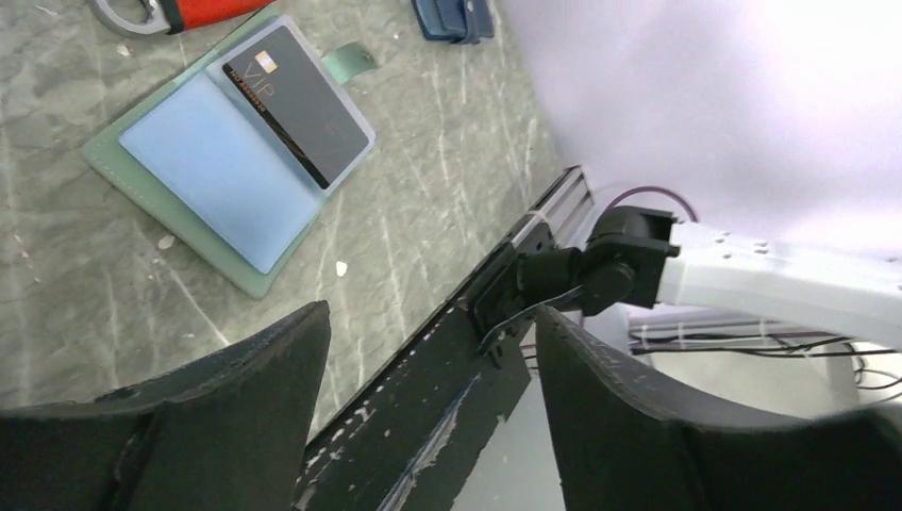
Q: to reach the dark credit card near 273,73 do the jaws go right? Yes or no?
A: no
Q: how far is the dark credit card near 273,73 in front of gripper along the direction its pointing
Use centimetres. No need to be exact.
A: about 17 centimetres
